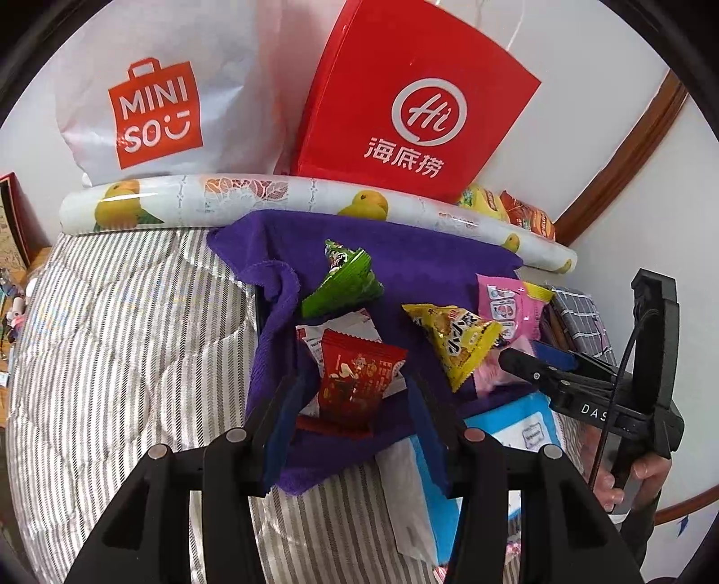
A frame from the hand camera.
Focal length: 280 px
(1) Along the viewing direction, how far away is point (440, 475)? Roughly is fine.
Solution: 7 centimetres.
(2) Compute the depth of point (370, 323) in camera coordinates. Roughly is fine.
Solution: 23 centimetres.
(3) Nearer to camera: point (294, 458), or point (478, 465)?
Solution: Point (478, 465).
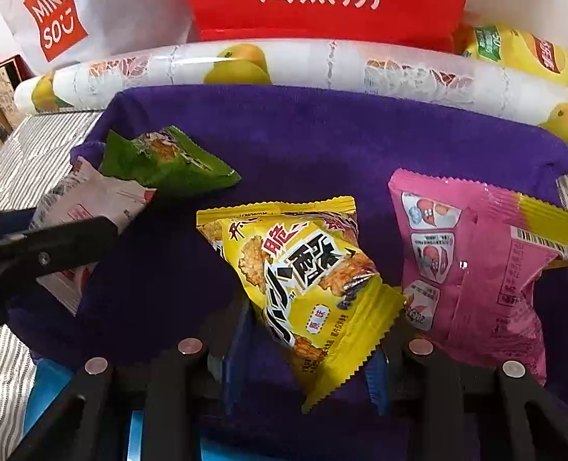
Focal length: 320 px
(4) Along the viewing direction, how far away is point (297, 394)? Roughly is fine.
Solution: 14 centimetres.
(5) Compute the depth of point (513, 103) in camera coordinates. Roughly is fine.
Solution: 16 centimetres.
